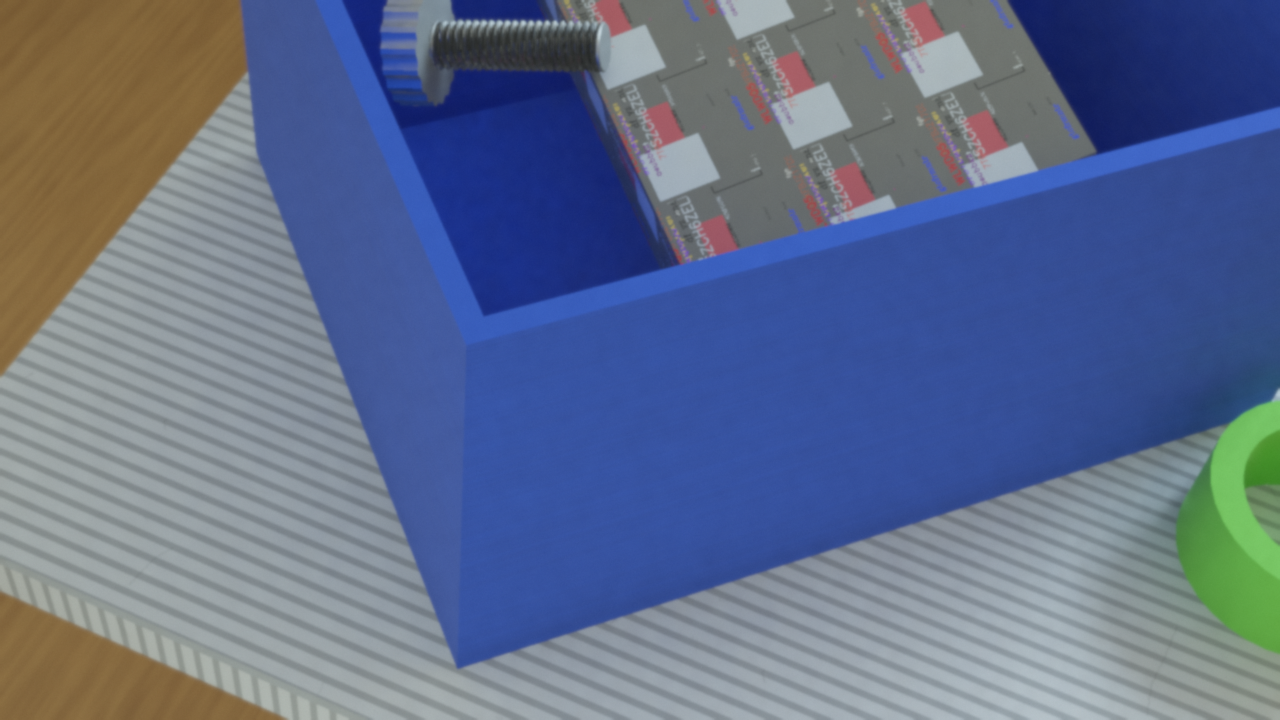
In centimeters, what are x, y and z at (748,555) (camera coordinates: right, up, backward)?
(4.6, -8.2, -80.8)

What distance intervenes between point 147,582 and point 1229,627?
0.460 meters

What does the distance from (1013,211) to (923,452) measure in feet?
0.497

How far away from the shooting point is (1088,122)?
0.963 metres

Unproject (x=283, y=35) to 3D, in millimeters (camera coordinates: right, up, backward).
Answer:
(-145, 132, -781)

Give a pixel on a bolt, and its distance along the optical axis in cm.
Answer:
(449,46), 74.7 cm

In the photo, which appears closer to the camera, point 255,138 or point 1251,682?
point 1251,682

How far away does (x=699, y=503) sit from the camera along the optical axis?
754mm

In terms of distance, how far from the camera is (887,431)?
76.9cm

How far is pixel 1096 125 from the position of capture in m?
0.957

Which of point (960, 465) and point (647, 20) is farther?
point (960, 465)

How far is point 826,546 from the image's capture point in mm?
831

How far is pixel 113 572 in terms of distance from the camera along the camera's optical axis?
0.798 m

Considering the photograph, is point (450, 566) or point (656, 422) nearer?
point (656, 422)

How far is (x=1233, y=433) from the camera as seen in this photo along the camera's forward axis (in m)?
0.833

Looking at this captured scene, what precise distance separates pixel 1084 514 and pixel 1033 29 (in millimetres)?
272

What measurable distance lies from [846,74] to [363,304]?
21.1 cm

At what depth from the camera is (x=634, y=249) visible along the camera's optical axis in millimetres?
924
